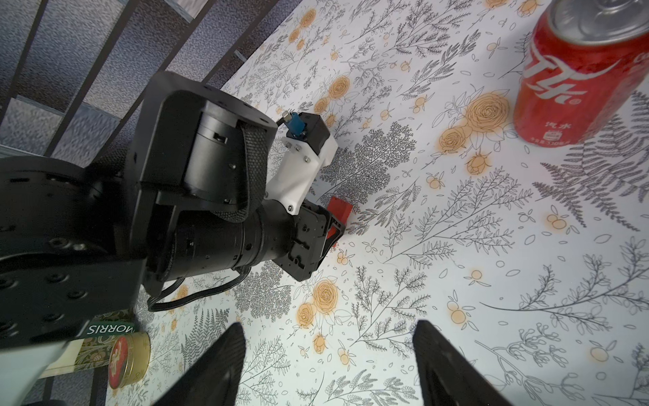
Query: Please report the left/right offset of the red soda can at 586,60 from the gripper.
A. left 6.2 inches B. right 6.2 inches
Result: B
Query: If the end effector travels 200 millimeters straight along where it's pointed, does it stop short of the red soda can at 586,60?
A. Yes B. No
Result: B
